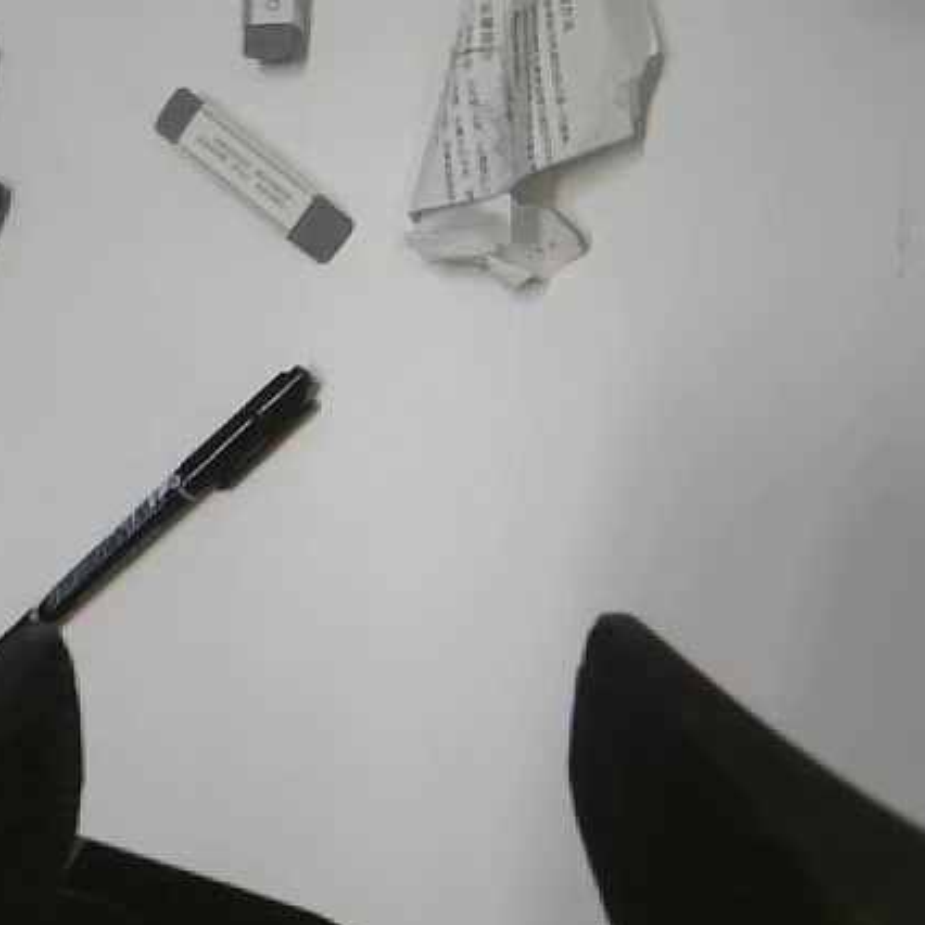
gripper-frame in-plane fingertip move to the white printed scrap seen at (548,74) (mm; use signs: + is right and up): [58, 55]
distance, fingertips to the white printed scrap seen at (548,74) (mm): 197
